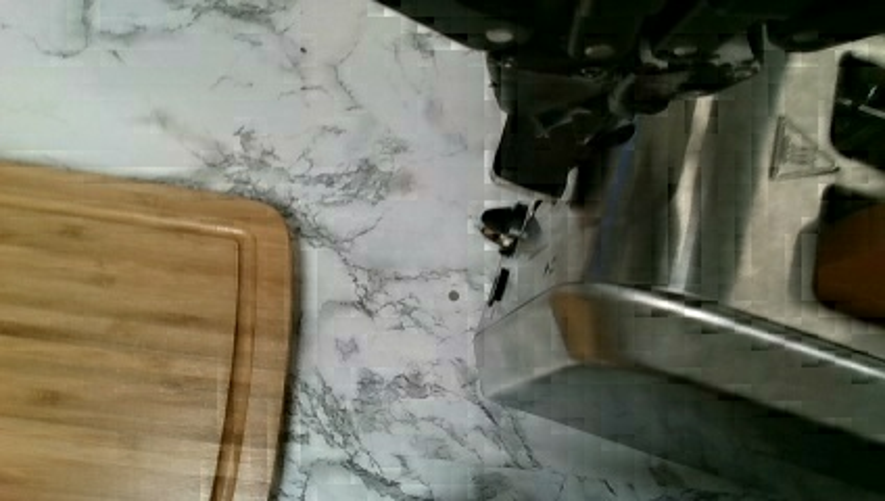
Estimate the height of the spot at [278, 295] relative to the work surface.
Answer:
Roughly 1.9 centimetres
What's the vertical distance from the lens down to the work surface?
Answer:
Roughly 34.7 centimetres
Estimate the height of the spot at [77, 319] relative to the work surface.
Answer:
Roughly 1.9 centimetres
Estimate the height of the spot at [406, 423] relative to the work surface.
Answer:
Roughly 0.0 centimetres
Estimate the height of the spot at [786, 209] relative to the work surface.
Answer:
Roughly 18.5 centimetres
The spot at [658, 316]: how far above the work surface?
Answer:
Roughly 17.6 centimetres
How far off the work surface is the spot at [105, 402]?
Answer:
Roughly 1.9 centimetres
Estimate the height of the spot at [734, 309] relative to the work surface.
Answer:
Roughly 18.3 centimetres
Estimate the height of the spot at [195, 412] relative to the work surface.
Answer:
Roughly 1.8 centimetres
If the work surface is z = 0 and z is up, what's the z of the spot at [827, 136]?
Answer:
Roughly 18.5 centimetres
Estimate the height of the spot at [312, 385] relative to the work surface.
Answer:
Roughly 0.0 centimetres
